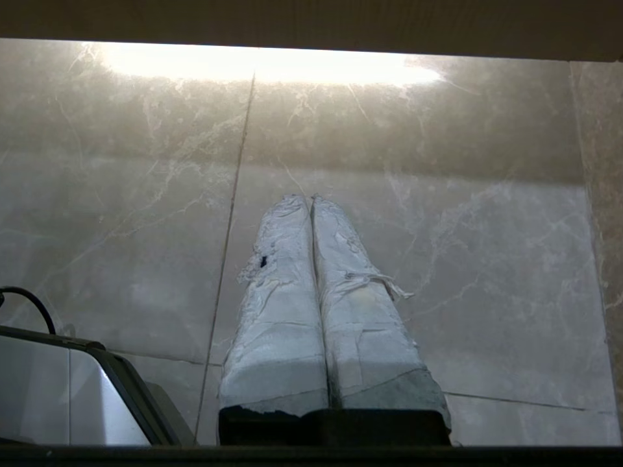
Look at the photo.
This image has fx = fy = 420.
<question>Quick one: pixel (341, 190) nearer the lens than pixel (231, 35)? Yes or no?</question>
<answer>No</answer>
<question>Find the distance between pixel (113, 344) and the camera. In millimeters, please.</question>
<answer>605 millimeters</answer>
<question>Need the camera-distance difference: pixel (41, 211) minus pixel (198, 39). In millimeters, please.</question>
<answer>131 millimeters</answer>
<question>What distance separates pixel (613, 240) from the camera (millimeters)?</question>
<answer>634 millimeters</answer>
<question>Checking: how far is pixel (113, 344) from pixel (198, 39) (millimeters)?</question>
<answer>454 millimeters</answer>
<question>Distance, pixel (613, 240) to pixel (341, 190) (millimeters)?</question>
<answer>393 millimeters</answer>
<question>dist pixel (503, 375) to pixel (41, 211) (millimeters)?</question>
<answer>761 millimeters</answer>
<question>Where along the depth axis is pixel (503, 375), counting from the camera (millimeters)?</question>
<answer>602 millimeters</answer>
